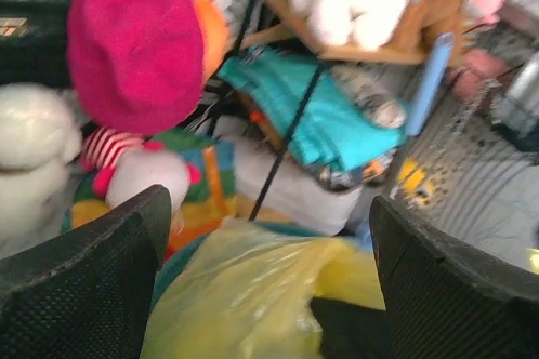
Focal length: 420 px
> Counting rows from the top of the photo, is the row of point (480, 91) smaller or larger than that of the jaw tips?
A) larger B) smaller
B
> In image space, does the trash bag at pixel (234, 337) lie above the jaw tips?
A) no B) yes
A
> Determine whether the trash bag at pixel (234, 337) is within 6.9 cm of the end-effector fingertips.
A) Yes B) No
B
